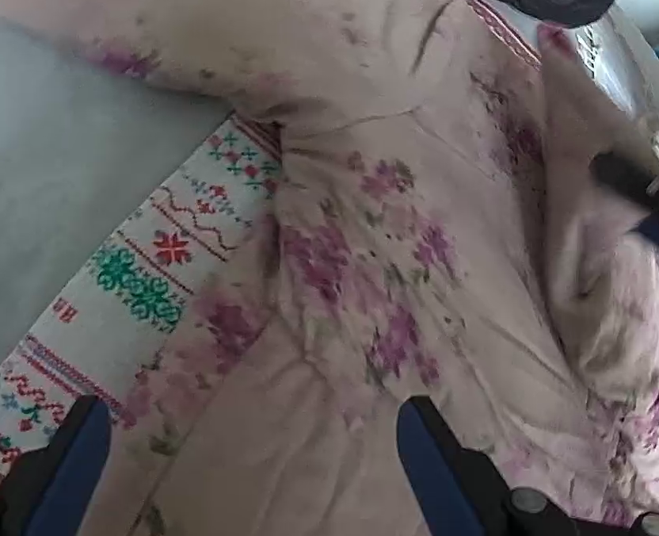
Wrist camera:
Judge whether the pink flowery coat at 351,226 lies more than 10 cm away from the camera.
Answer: yes
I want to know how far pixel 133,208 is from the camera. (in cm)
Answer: 17.7 cm
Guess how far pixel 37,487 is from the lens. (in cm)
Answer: 6.8 cm
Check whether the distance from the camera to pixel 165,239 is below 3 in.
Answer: no
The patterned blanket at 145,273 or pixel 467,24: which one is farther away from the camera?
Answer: pixel 467,24
